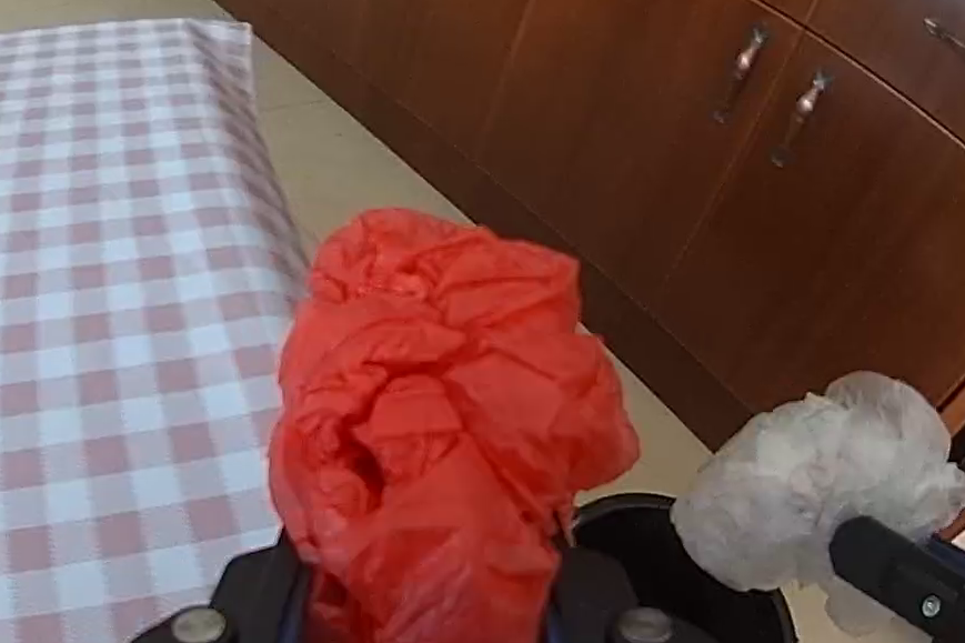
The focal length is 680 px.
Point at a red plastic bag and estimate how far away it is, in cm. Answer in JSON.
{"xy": [452, 403], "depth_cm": 9.7}
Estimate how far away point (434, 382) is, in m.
0.10
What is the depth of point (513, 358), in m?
0.10
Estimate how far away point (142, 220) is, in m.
0.29
